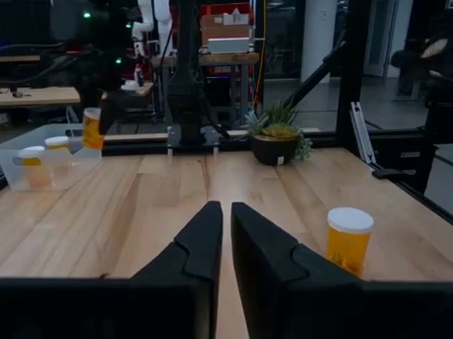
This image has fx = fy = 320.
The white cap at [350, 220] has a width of 5 cm.
